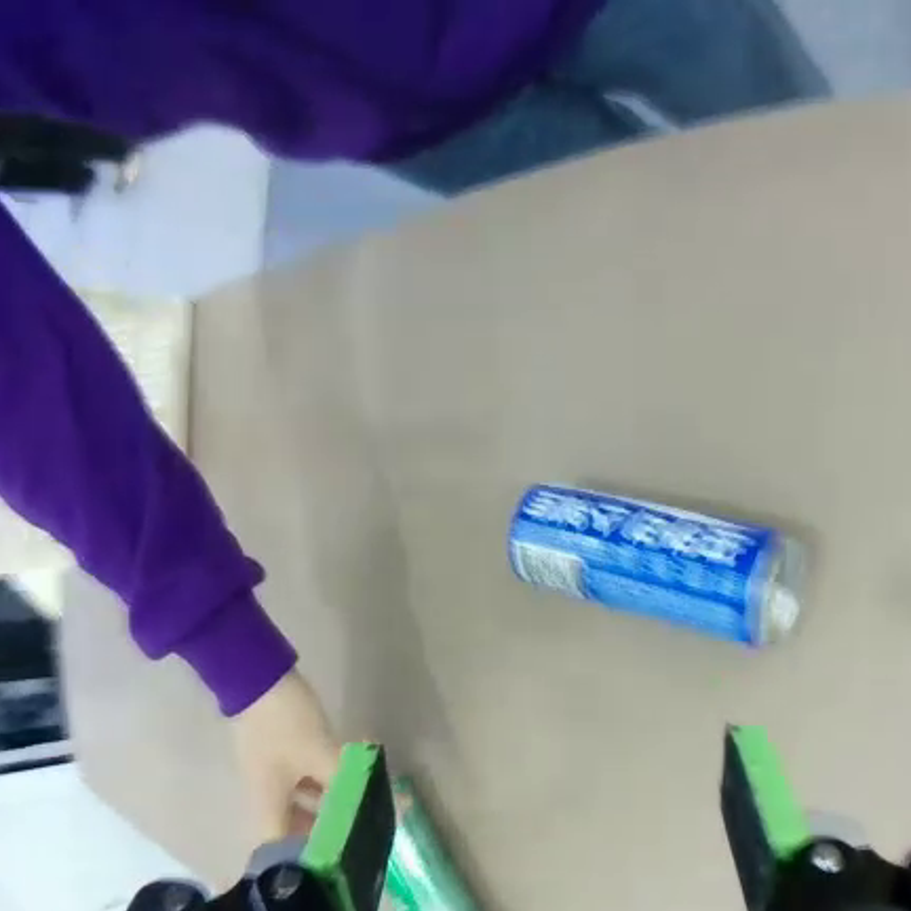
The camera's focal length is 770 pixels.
The physical length of the blue drink located at 650,561 comes to roughly 137 millimeters.
The physical width of the blue drink located at 650,561 comes out to 47 millimeters.
The green drink located at 433,899 is at a depth of 417 millimeters.
